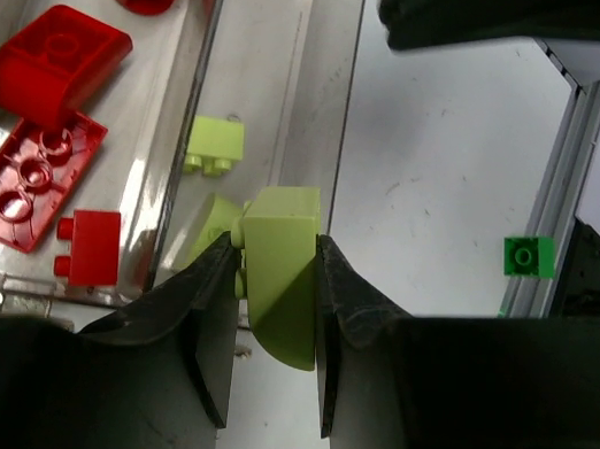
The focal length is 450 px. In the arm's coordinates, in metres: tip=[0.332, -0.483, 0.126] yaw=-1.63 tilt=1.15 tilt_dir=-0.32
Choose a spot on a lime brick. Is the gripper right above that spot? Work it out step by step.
Lime brick: pixel (281, 294)
Where the gripper would land: (181, 258)
Offset right in the image: about -0.009 m (measured parallel to the ground, though from here the point appears right of the landing spot)
Offset up in the image: about -0.017 m
Image right, in the arm's axes = (cos(yaw), sin(yaw)) = (cos(-1.63), sin(-1.63)) = (-0.059, -0.998)
Image up, in the arm's axes = (-sin(yaw), cos(yaw)) = (0.998, -0.059)
Move = offset right * image right + offset up * image up = -0.009 * (-0.059, -0.998) + (-0.017) * (0.998, -0.059) = (-0.016, 0.010) m
Target = tip + move = (0.332, -0.483) + (-0.016, 0.010) = (0.316, -0.473) m
Distance to move = sqrt((-0.016)^2 + 0.010^2) = 0.019 m
Lined up (within 0.02 m)? 0.019 < 0.02, so yes
